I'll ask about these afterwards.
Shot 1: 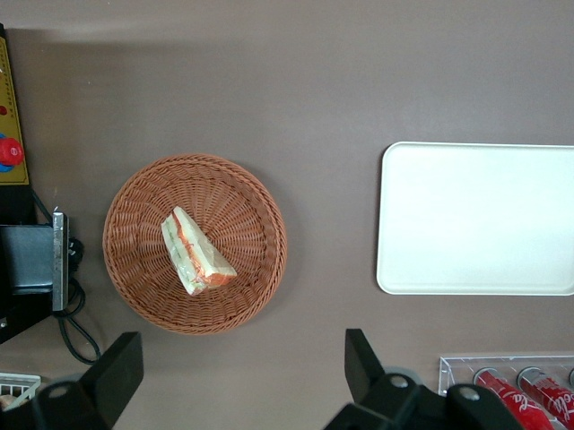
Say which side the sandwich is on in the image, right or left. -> Left
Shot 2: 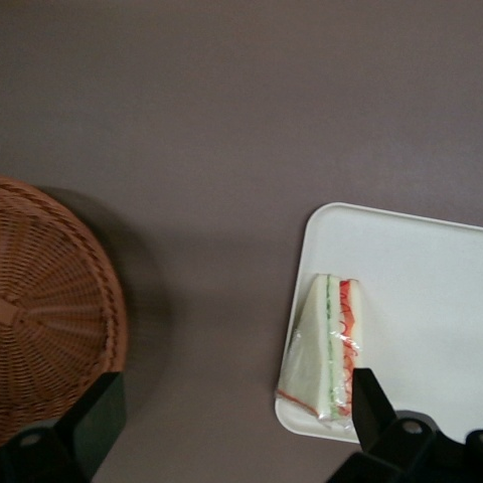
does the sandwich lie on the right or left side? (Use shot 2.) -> Right
